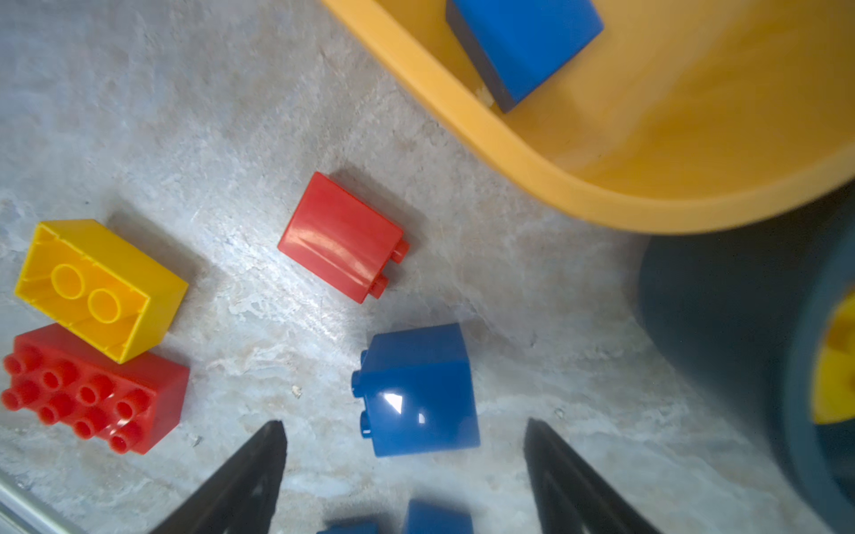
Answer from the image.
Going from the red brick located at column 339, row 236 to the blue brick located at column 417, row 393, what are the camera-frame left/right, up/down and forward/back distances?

3 centimetres right, 5 centimetres down and 1 centimetre back.

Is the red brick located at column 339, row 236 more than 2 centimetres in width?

Yes.

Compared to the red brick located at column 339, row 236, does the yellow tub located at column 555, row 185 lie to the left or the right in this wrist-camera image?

Right.

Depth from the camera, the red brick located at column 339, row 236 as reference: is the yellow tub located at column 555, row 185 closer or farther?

Closer.

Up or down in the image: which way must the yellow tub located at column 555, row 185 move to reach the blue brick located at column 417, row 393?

Down.

